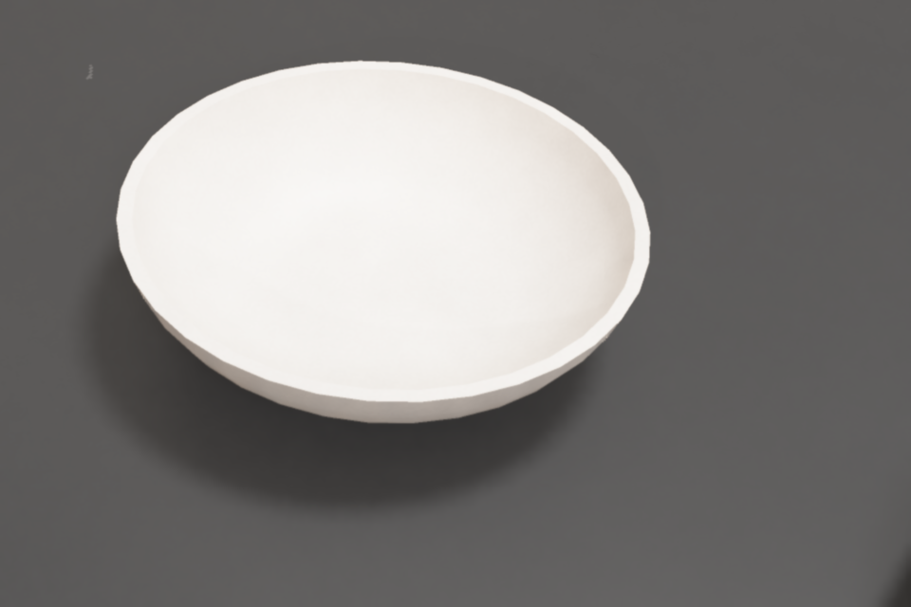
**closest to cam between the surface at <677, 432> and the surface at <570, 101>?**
The surface at <677, 432>, by the look of it.

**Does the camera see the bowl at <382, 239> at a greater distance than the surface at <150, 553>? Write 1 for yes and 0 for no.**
1

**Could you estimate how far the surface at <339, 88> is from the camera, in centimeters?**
Roughly 37.0 centimetres from the viewpoint.

